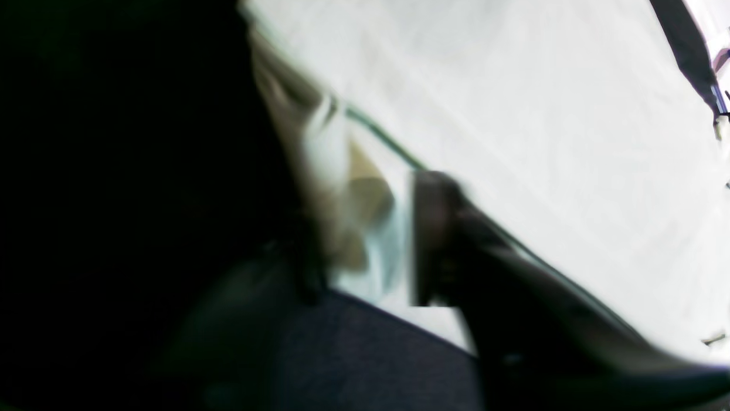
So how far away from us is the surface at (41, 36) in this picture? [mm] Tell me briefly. Around 87 millimeters.
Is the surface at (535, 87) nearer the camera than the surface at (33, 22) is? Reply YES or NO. NO.
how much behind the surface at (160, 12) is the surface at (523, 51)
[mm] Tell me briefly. Depth difference is 88 millimeters.
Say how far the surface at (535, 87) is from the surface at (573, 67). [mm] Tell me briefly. Close to 49 millimeters.
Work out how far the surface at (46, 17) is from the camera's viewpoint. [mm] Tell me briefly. The camera is 88 millimeters from the surface at (46, 17).
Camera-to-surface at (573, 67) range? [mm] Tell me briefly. Estimated at 213 millimeters.
